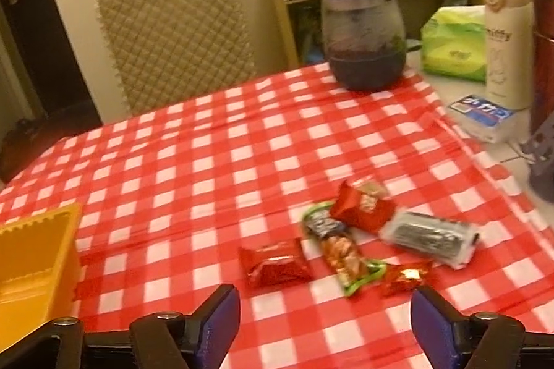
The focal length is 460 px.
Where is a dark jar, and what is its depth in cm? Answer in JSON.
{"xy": [363, 34], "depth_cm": 65.4}
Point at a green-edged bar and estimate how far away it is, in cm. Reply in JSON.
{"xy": [342, 250], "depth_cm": 41.3}
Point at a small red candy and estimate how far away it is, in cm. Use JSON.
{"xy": [404, 275], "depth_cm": 38.7}
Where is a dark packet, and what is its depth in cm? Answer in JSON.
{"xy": [428, 235], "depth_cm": 41.5}
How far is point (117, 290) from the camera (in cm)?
44.9
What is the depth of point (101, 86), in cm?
153.2
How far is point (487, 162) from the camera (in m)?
0.508
